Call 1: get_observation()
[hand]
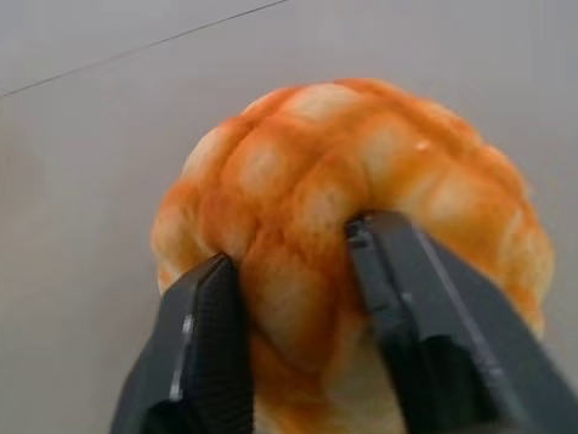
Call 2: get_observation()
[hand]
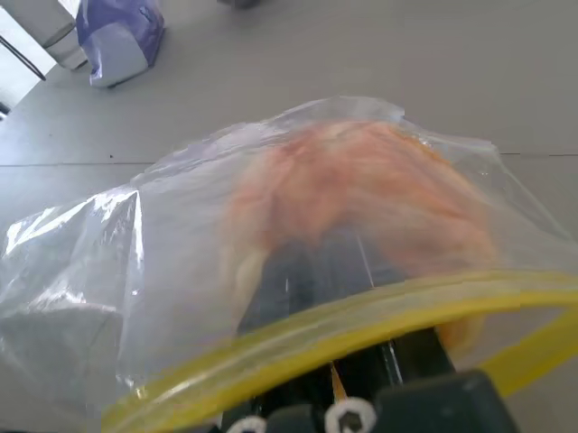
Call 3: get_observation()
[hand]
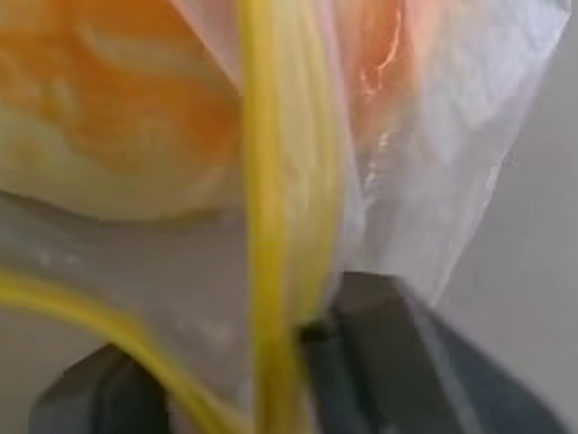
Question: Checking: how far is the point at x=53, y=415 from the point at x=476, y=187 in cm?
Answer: 7.1 centimeters

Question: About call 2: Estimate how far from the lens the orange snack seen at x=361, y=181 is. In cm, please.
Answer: 12.4 centimeters

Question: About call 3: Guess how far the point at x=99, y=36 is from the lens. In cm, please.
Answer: 8.7 centimeters

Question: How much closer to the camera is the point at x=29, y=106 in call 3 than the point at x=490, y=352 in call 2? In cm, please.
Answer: 4.2 centimeters

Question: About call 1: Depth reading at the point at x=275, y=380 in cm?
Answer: 9.0 centimeters

